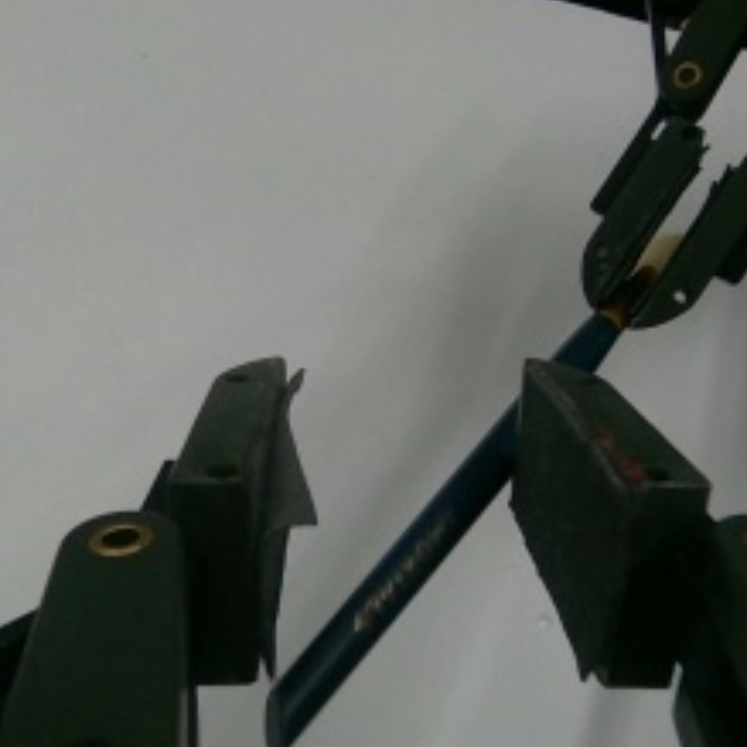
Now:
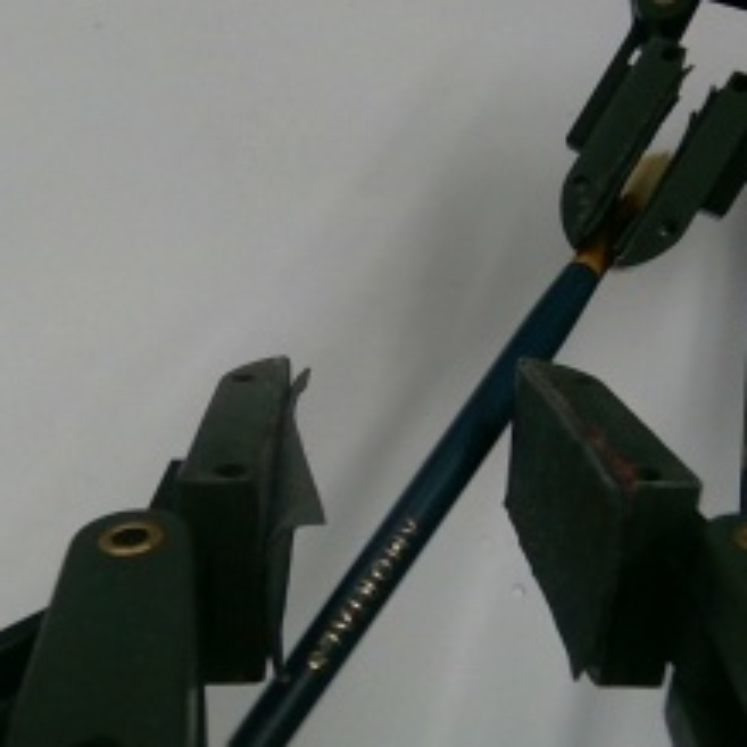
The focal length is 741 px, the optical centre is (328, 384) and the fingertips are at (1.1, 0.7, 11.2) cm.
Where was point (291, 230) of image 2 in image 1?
[321, 260]
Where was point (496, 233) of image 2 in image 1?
[527, 272]
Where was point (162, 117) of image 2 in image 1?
[201, 147]
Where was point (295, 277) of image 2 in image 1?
[322, 306]
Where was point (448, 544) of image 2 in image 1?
[466, 571]
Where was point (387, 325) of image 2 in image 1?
[412, 356]
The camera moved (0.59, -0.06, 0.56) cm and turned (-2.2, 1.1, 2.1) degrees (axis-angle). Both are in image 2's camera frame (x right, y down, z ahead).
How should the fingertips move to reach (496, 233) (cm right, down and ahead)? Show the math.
In image 1: (527, 272)
Lens distortion: small
With the camera's turn undone = (527, 272) rotated by (2.2, -1.1, -2.1) degrees = (508, 236)
Disparity in x = 508 - 496 = 12 px
Pixels from centre = 508 - 328 = 180 px
Depth = (focal length · move right - pixels from centre · move ahead) / disparity = (741 · 0.59 - 180 · 0.56) / 12 = (437.19 - 100.8) / 12 = 336.39 / 12 = 28.0 cm
Right of the camera = (x - centre x) · depth / focal length = (496 - 328) · 28.0 / 741 = 6.3 cm
Down from the camera = (y - centre y) · depth / focal length = (233 - 384) · 28.0 / 741 = -5.7 cm
From the fingertips = (right, down, depth) - fingertips = (6.3, -5.7, 28.0) - (1.1, 0.7, 11.2) = (5.2, -6.4, 16.8) cm
Between the fingers? no
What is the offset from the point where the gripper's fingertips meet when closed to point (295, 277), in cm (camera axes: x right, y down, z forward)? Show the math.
In image 1: (322, 306)
Lens distortion: small
With the camera's turn undone = (322, 306) rotated by (2.2, -1.1, -2.1) degrees = (304, 278)
Disparity in x = 304 - 295 = 9 px, too small to triangulate
Estimated depth ≈ 25.6 cm
Right of the camera = (x - centre x) · depth / focal length = (295 - 328) · 25.6 / 741 = -1.1 cm
Down from the camera = (y - centre y) · depth / focal length = (277 - 384) · 25.6 / 741 = -3.7 cm
From the fingertips = (right, down, depth) - fingertips = (-1.1, -3.7, 25.6) - (1.1, 0.7, 11.2) = (-2.2, -4.4, 14.4) cm
Between the fingers? no
